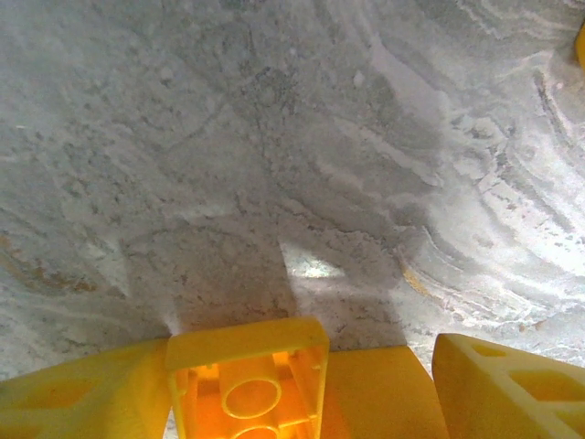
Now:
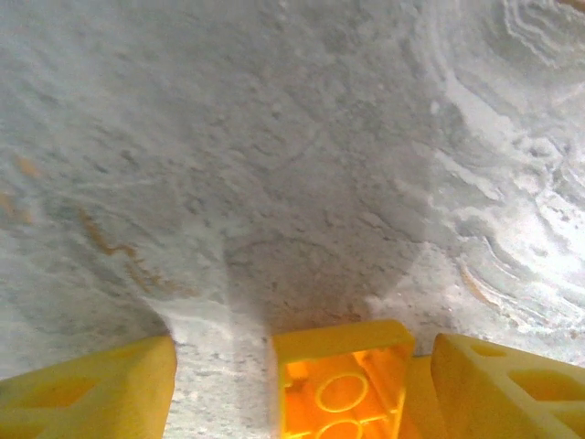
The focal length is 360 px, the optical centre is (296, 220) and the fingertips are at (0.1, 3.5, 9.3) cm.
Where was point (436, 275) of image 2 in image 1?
[371, 267]
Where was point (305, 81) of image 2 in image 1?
[199, 42]
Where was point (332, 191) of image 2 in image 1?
[242, 173]
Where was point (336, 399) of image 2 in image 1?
[248, 404]
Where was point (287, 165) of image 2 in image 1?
[185, 142]
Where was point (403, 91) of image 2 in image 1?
[320, 59]
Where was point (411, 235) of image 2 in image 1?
[340, 224]
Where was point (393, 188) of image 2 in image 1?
[315, 171]
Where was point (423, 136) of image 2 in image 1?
[347, 112]
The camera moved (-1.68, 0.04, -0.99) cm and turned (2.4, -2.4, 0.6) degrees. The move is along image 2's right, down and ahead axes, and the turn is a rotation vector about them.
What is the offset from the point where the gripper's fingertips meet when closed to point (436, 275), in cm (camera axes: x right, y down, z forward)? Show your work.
Same point in image 1: (371, 267)
Lens distortion: small
With the camera's turn undone = (371, 267) rotated by (-2.4, 2.4, -0.6) degrees = (388, 282)
Parallax in x = 388 − 436 = -48 px
Pixels from centre = 388 − 296 = 92 px
Depth = (focal length × move right − pixels from centre × move ahead) ÷ parallax = (360 × (-1.68) − 92 × (-0.99)) ÷ (-48) = (-604.8 − (-91.08)) ÷ (-48) = -513.72 ÷ (-48) = 10.7 cm
Right of the camera = (x − centre x) × depth ÷ focal length = (436 − 296) × 10.7 ÷ 360 = 4.2 cm
Down from the camera = (y − centre y) × depth ÷ focal length = (275 − 220) × 10.7 ÷ 360 = 1.6 cm
From the fingertips = (right, down, depth) − fingertips = (4.2, 1.6, 10.7) − (0.1, 3.5, 9.3) = (4.1, -1.9, 1.4) cm
Between the fingers? no
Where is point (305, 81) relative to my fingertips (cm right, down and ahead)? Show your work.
Same point in image 1: (199, 42)
Lens distortion: small
With the camera's turn undone = (199, 42) rotated by (-2.4, 2.4, -0.6) degrees = (215, 63)
Parallax in x = 215 − 305 = -90 px
Pixels from centre = 215 − 296 = -81 px
Depth = (focal length × move right − pixels from centre × move ahead) ÷ parallax = (360 × (-1.68) − (-81) × (-0.99)) ÷ (-90) = (-604.8 − 80.19) ÷ (-90) = -684.99 ÷ (-90) = 7.6 cm
Right of the camera = (x − centre x) × depth ÷ focal length = (305 − 296) × 7.6 ÷ 360 = 0.2 cm
Down from the camera = (y − centre y) × depth ÷ focal length = (81 − 220) × 7.6 ÷ 360 = -2.9 cm
From the fingertips = (right, down, depth) − fingertips = (0.2, -2.9, 7.6) − (0.1, 3.5, 9.3) = (0.1, -6.4, -1.7) cm
Between the fingers? no
